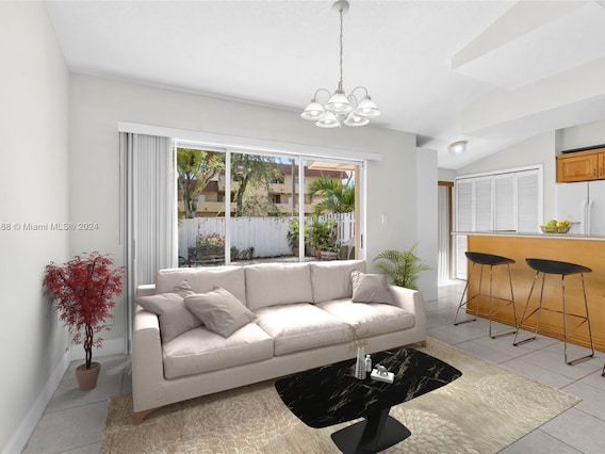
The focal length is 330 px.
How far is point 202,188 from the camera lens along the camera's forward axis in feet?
12.5

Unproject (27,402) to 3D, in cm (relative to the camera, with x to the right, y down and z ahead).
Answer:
(-168, 107, 201)

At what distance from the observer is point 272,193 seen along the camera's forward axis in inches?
168

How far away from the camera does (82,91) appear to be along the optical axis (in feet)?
10.4

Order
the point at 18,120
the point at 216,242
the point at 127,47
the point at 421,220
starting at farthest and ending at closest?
1. the point at 421,220
2. the point at 216,242
3. the point at 127,47
4. the point at 18,120

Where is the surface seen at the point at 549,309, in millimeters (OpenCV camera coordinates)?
(2717, 909, 3625)

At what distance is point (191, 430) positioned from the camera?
2098mm

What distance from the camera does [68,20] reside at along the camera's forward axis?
2550 millimetres

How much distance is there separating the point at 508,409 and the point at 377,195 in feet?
10.3

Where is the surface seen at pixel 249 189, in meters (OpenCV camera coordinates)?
(-0.65, -0.47, 4.08)

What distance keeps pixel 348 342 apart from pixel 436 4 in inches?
116

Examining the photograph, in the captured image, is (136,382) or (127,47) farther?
(127,47)

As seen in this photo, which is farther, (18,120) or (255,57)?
(255,57)

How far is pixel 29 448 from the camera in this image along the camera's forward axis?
1.92 metres

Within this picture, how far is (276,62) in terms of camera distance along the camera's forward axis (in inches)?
127

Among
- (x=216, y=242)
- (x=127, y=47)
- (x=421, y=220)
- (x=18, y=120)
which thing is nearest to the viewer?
(x=18, y=120)

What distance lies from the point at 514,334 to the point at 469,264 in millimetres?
1159

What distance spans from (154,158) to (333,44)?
2.10 metres

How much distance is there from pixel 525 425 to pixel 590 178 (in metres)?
4.82

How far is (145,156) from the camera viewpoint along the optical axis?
338 centimetres

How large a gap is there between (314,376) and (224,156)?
2.79m

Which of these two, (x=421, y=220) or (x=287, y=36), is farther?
(x=421, y=220)

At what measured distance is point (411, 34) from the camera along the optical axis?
3035 mm
